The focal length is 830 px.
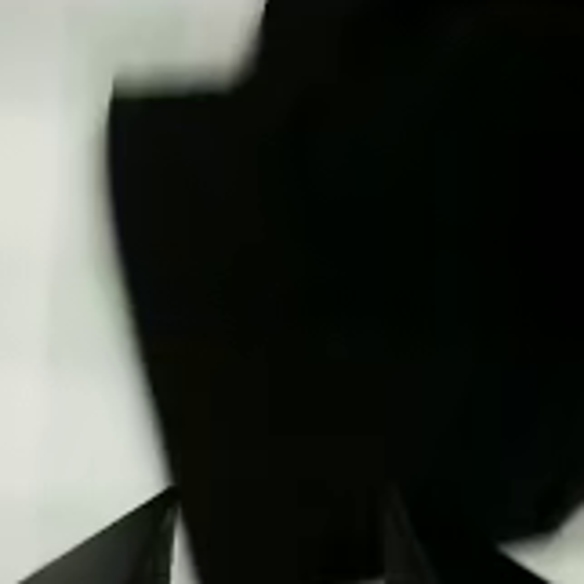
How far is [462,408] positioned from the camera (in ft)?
1.04

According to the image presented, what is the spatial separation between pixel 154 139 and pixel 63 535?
0.15m

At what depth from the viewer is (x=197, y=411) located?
302 mm

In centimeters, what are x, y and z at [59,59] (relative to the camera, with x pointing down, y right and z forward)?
(-8.2, -8.2, 30.0)

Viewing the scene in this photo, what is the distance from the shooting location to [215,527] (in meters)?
0.30

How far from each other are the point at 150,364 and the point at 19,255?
0.06 m

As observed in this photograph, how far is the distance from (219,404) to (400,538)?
0.465 feet

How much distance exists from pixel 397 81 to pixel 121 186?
11.1 centimetres

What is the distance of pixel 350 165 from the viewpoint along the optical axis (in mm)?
314

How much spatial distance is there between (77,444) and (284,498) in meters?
0.08

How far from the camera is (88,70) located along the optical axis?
0.30 m

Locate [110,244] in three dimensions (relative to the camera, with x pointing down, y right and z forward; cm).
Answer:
(-1.7, -6.6, 30.2)

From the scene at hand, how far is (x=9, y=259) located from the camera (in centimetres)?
29.7

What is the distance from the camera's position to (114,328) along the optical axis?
30.3 centimetres

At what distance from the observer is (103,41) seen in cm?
30.3

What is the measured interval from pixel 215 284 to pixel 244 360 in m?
0.03

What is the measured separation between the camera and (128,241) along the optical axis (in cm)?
29.9

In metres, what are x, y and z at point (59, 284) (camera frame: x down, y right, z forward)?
(-0.003, -0.084, 0.300)
